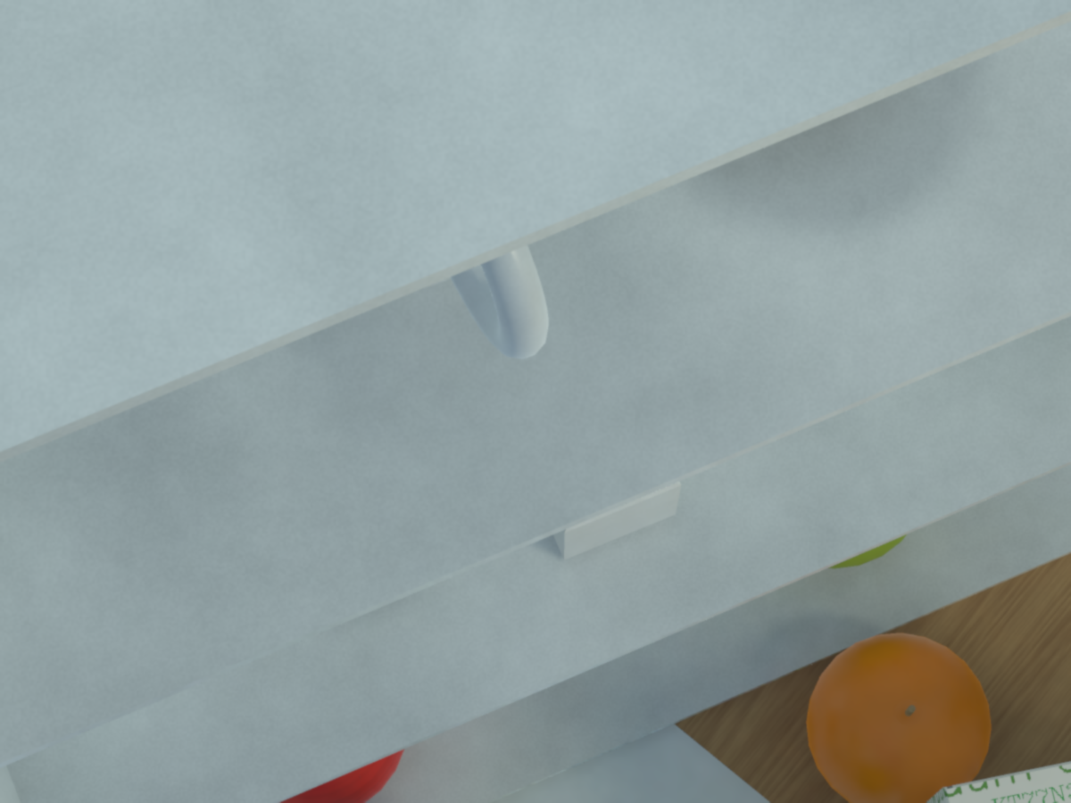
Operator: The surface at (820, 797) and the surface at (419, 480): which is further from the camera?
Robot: The surface at (820, 797), it's more distant.
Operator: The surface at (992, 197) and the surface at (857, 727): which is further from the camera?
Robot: The surface at (857, 727), it's more distant.
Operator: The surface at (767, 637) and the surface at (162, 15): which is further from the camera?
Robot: The surface at (767, 637), it's more distant.
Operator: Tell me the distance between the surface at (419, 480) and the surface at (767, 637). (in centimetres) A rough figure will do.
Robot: My estimate is 45 cm.
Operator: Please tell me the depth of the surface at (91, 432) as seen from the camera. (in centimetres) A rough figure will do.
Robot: 64 cm, roughly.
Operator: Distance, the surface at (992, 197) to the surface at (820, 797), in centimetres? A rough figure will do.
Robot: approx 45 cm
